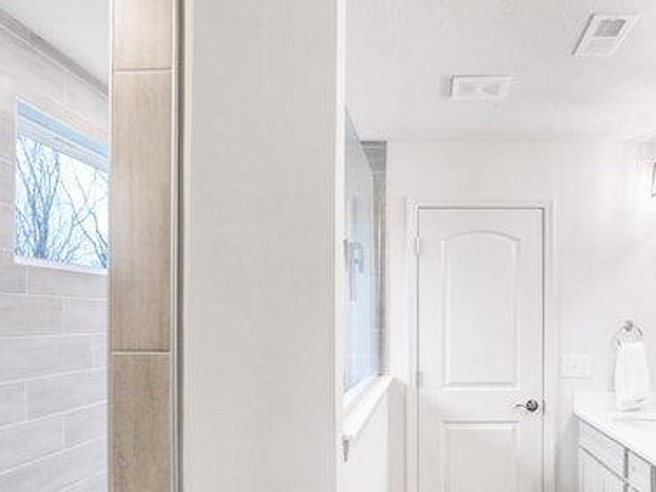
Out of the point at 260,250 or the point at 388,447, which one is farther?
the point at 388,447

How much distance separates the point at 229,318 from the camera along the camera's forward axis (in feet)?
4.97

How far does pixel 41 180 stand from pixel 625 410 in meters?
3.19

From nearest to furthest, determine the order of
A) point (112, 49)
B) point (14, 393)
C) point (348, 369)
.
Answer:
point (14, 393) < point (112, 49) < point (348, 369)

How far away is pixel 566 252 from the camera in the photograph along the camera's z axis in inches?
143

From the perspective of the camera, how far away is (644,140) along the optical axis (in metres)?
3.55

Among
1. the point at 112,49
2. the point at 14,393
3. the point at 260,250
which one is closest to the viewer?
the point at 14,393

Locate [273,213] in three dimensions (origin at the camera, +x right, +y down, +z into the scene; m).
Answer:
(-0.12, -0.07, 1.57)

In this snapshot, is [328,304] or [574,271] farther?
[574,271]

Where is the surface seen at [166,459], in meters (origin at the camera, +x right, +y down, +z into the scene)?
(-0.31, 0.41, 1.34)

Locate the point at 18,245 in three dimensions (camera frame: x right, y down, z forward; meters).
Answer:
(-0.43, 0.00, 1.02)

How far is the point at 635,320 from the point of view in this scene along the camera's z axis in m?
3.55

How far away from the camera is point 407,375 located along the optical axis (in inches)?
145

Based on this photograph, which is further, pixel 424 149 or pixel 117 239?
pixel 424 149

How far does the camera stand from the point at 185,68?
1.40m

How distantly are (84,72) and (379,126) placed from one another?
241cm

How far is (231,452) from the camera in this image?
4.91ft

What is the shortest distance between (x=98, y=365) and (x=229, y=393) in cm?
34

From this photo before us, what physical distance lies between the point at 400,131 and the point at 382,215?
19.1 inches

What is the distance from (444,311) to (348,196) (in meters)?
1.52

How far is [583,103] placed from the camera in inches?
116

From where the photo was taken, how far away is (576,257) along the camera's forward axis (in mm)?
3621

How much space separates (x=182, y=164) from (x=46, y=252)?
1.21ft
